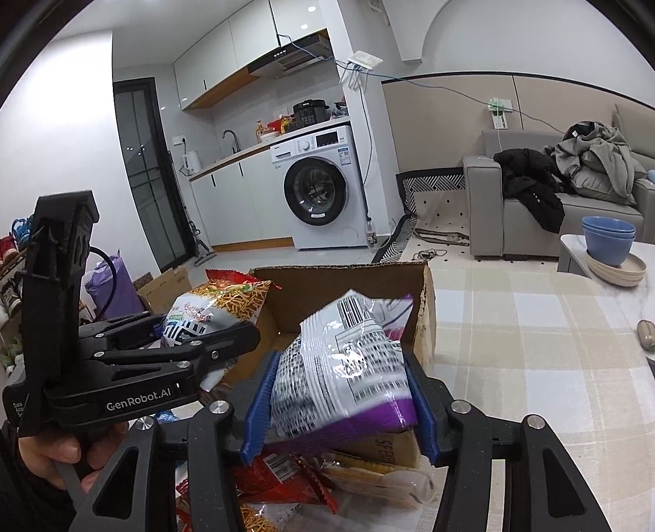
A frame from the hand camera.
The depth of point column 462, row 287 is 36.1 cm.
From the viewpoint of this photo, point column 442, row 362 is 24.4 cm away.
Point column 434, row 108 sits 179.3 cm from the camera.
In this photo, of point column 386, row 369 and point column 273, row 86, the one closer to the camera is point column 386, row 369.
Relative to the camera, point column 179, row 291 sits at a depth of 148.6 cm.
Measured from the camera, point column 364, row 431 is 7.7 cm away.
The distance from point column 179, row 291 to point column 386, row 369 is 169.7 cm.
